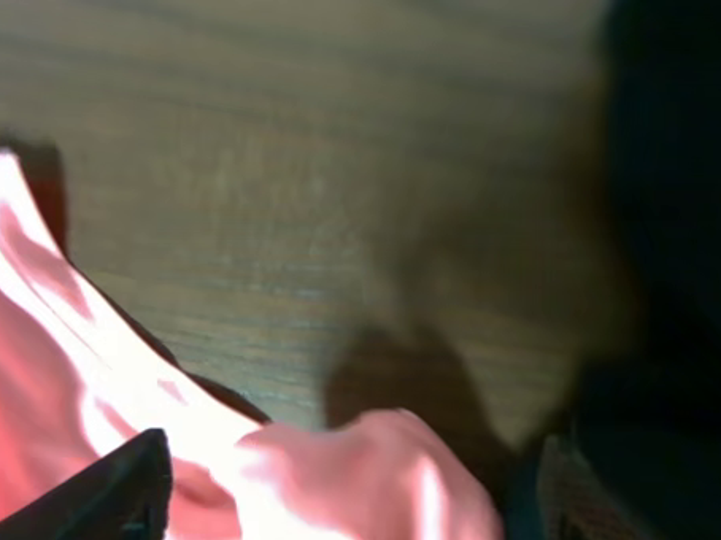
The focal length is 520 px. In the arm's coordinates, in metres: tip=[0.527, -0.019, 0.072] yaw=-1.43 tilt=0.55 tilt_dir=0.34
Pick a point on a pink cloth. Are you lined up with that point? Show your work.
Pink cloth: at (8, 378)
Spot straight below the gripper: (382, 418)
Offset right in the picture ≈ -0.139 m
Offset up in the picture ≈ 0.009 m
Picture right, in the arm's axes = (cos(yaw), sin(yaw)) = (cos(-1.43), sin(-1.43)) = (0.140, -0.990)
Picture up, in the arm's axes = (-sin(yaw), cos(yaw)) = (0.990, 0.140)
Move = offset right * picture right + offset up * picture up = -0.139 * (0.140, -0.990) + 0.009 * (0.990, 0.140) = (-0.011, 0.139) m
Goal = tip + move = (0.527, -0.019) + (-0.011, 0.139) = (0.516, 0.120) m
Length of the move = sqrt((-0.011)^2 + 0.139^2) = 0.139 m
Lined up (within 0.02 m)? 0.139 >= 0.02, so no
